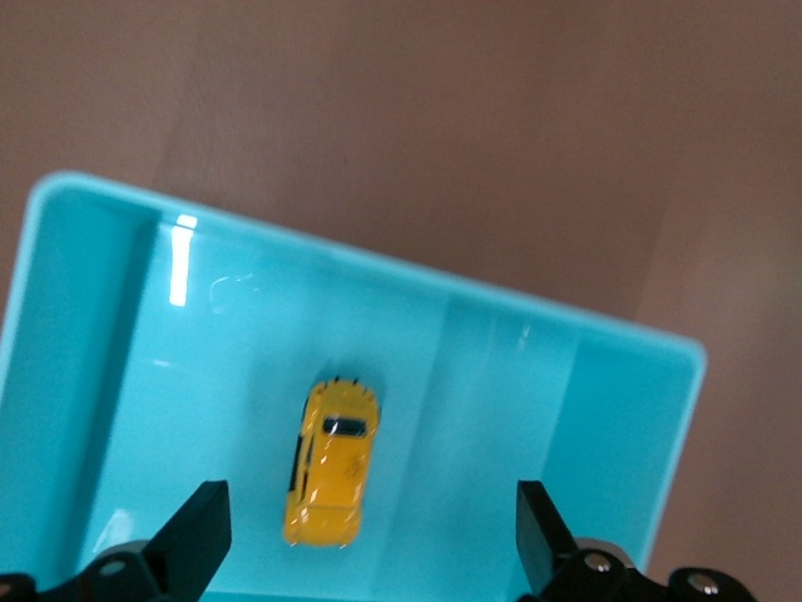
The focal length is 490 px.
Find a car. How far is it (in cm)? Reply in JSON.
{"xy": [332, 460], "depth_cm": 27.9}
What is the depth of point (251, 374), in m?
0.297
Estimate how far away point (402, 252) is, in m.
0.313
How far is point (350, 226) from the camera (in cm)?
30.3
